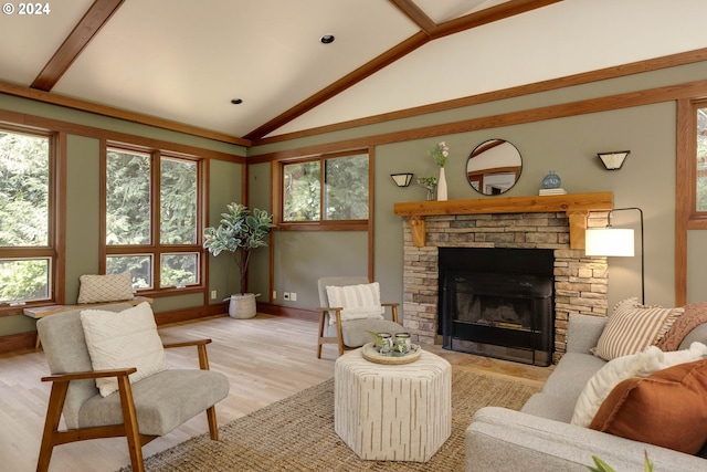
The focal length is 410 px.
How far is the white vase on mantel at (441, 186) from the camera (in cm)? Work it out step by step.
Endpoints: (442, 167), (442, 201)
Actual size ≈ 38.7 cm
Size in pixels = 201 − 167 = 34 px
Distance from the camera = focal length × actual size ÷ size in pixels = 410 × 38.7 ÷ 34 = 466.7 cm
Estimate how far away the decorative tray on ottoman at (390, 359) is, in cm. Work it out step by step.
Endpoints: (360, 352), (421, 355)
Actual size ≈ 37.2 cm
Size in pixels = √((421 − 360)² + (355 − 352)²) = 61 px
Distance from the camera = focal length × actual size ÷ size in pixels = 410 × 37.2 ÷ 61 = 250.0 cm
